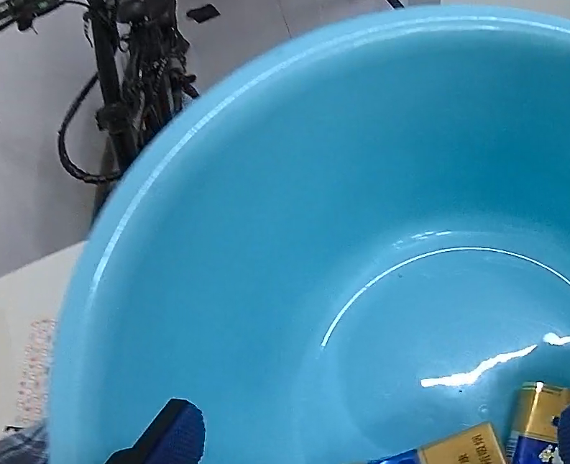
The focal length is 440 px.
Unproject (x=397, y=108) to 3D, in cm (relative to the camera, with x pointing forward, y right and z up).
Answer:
(17.6, 4.5, 5.2)

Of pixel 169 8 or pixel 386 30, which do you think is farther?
pixel 169 8

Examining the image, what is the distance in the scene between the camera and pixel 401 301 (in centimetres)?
21.9

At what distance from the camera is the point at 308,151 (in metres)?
0.17

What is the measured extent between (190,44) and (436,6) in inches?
87.27

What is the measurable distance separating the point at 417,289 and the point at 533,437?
96 millimetres

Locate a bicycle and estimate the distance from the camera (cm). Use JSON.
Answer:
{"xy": [130, 30], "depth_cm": 110.2}

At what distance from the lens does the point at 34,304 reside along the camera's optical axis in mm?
320

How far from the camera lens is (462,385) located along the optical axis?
0.20 m

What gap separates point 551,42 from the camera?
147 millimetres

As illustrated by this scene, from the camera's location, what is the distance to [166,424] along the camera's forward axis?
0.10 metres

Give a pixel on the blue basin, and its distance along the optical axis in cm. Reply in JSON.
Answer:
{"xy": [310, 166], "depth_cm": 17.7}

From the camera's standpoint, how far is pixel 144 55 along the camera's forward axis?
3.770 ft

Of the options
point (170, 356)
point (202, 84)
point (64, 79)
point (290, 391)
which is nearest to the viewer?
point (170, 356)

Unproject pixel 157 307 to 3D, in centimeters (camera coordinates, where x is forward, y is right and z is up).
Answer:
(14.0, -4.3, -2.4)

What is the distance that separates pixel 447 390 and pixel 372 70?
0.15 metres

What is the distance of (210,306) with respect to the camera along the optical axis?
159 mm

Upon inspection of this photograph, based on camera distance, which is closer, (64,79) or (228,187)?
(228,187)

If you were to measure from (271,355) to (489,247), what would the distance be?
0.422ft
